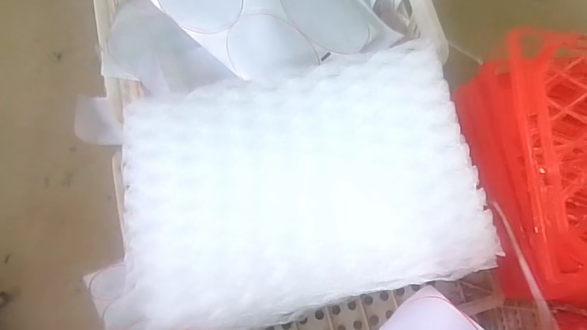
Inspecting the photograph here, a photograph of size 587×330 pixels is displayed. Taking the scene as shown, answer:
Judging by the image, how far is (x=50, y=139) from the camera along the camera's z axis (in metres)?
0.962

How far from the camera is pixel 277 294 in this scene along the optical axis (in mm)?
391

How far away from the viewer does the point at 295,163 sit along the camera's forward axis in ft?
1.400

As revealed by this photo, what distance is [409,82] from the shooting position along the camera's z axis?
449 millimetres

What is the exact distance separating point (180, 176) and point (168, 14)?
0.382 metres

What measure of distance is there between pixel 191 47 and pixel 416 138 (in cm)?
41.7

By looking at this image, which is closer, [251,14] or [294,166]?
[294,166]

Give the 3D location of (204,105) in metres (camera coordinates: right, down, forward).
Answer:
(-0.098, -0.066, 0.458)

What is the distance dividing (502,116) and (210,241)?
1.234 feet

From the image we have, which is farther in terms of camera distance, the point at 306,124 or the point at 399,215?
the point at 306,124

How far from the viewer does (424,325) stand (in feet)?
1.299

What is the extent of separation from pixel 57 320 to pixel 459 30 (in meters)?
1.147

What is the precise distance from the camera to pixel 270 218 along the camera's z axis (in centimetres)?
40.5

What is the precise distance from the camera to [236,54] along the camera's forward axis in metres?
0.635

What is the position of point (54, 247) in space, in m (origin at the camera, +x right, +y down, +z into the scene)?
(-0.515, 0.181, 0.894)

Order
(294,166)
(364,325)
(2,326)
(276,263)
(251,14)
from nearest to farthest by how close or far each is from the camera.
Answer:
1. (276,263)
2. (294,166)
3. (364,325)
4. (251,14)
5. (2,326)

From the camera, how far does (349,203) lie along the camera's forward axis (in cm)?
40.6

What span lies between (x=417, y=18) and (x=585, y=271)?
479mm

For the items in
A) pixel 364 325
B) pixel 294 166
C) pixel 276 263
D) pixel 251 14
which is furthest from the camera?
pixel 251 14

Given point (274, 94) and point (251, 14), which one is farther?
point (251, 14)

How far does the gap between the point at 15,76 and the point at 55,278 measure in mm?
546

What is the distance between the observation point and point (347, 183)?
0.414 metres

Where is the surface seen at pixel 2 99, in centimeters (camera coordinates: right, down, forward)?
(-71.0, -15.8, 104.1)
